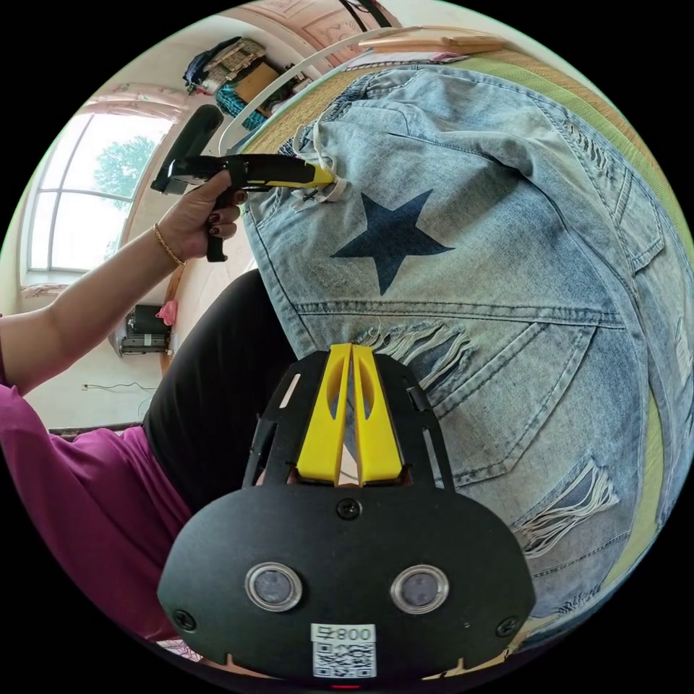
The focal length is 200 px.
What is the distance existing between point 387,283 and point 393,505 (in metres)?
0.158

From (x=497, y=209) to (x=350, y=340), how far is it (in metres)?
0.175

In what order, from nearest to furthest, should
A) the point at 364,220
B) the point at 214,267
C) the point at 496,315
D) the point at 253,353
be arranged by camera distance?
the point at 496,315, the point at 364,220, the point at 253,353, the point at 214,267

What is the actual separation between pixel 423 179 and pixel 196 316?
2257 millimetres

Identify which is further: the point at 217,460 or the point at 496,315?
the point at 217,460

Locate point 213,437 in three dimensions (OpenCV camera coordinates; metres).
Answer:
(-0.176, 0.109, 0.215)

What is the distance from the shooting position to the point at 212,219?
157 millimetres

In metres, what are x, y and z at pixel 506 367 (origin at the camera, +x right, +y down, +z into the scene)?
(0.114, 0.011, 0.122)

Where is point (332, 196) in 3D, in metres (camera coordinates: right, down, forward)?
(-0.019, -0.177, 0.190)

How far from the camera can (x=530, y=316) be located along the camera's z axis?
4.42 inches

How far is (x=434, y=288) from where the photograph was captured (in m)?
0.146

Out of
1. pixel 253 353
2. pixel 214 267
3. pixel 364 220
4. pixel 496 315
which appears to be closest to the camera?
pixel 496 315

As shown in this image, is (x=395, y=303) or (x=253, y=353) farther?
(x=253, y=353)

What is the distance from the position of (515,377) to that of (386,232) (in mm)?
162

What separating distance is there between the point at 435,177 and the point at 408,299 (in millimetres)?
122

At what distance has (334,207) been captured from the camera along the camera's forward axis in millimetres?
195

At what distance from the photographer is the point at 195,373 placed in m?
0.217

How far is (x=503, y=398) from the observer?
12.3cm

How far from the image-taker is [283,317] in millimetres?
224

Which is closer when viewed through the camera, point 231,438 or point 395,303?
point 395,303

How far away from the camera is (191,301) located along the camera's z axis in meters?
1.815

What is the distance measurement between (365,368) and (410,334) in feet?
0.238

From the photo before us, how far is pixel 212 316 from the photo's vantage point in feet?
0.798
